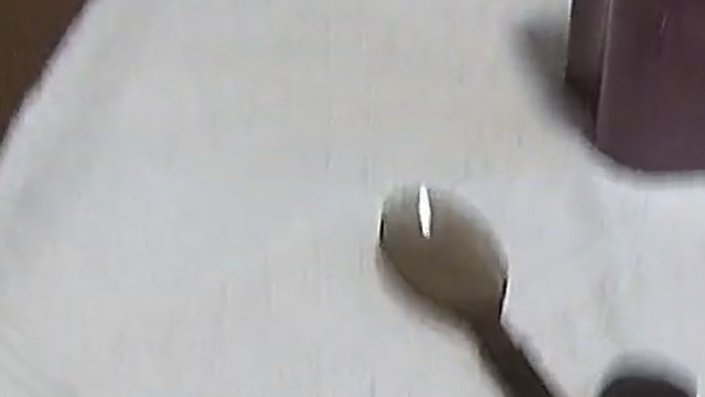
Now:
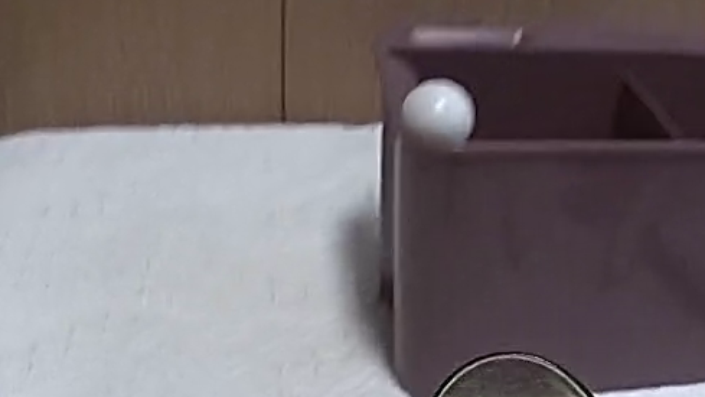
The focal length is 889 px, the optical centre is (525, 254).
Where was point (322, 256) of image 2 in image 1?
[503, 52]
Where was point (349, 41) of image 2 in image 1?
out of view
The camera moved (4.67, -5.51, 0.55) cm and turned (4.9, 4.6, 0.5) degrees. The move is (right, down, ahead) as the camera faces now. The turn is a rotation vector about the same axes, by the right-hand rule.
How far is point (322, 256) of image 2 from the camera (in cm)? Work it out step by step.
Same point in image 1: (503, 52)
Lens distortion: small
Corrected for the turn = (503, 52) rotated by (-4.9, -4.6, -0.5) degrees = (431, 130)
Disparity in y = 130 - 256 = -126 px
Pixels from centre = 130 - 254 = -124 px
Depth = (focal length * move down - pixels from centre * move ahead) / disparity = (889 * (-5.51) - (-124) * 0.55) / (-126) = (-4898.39 - (-68.2)) / (-126) = -4830.19 / (-126) = 38.3 cm
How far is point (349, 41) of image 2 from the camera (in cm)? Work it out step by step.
Same point in image 1: out of view, so can't triangulate
Estimated depth ~ 46.0 cm
